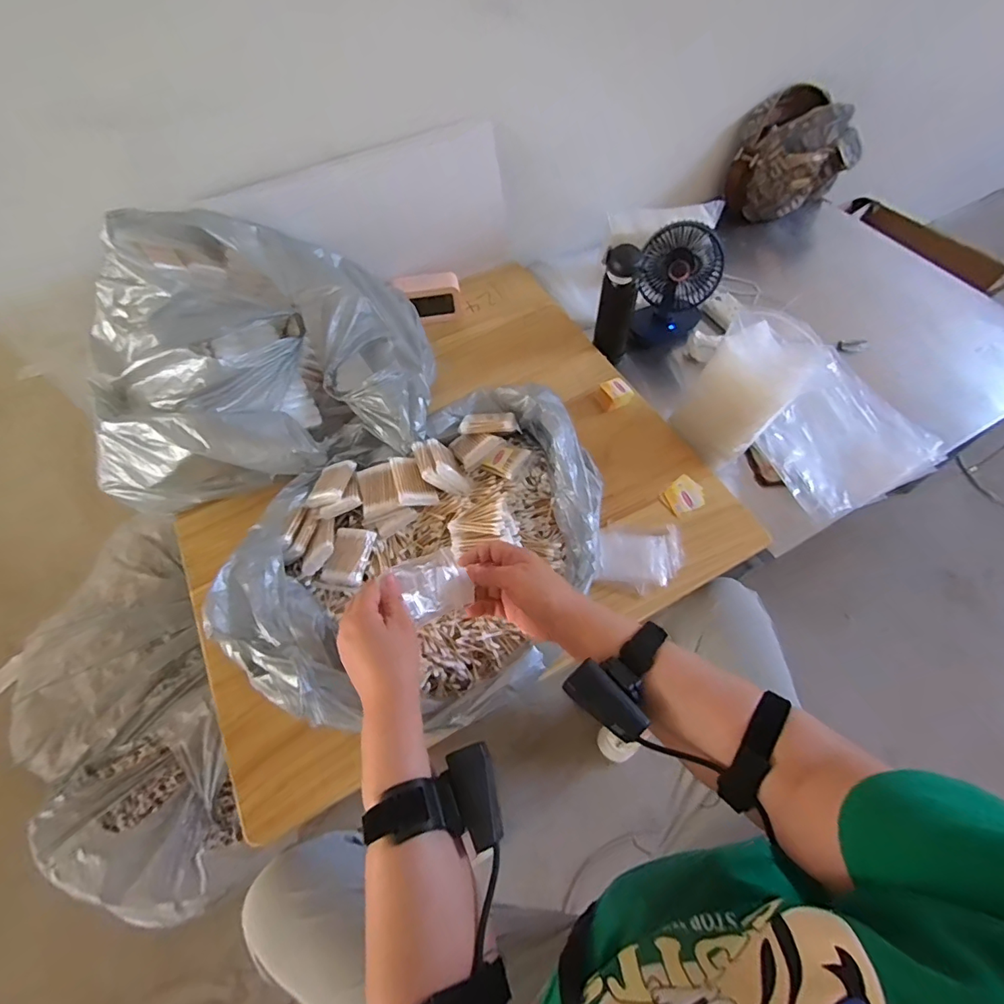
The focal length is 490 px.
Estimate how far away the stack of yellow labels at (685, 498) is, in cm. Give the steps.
Edges: (670, 510), (698, 483)
Actual size ≈ 6.1 cm
Size in pixels = √((698 − 670)² + (510 − 483)²) = 39 px
Depth = focal length × actual size ÷ size in pixels = 490 × 6.1 ÷ 39 = 76.6 cm
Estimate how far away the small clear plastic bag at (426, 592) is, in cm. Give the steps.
Edges: (402, 601), (467, 572)
Actual size ≈ 7.3 cm
Size in pixels = √((467 − 402)² + (601 − 572)²) = 71 px
Depth = focal length × actual size ÷ size in pixels = 490 × 7.3 ÷ 71 = 50.4 cm
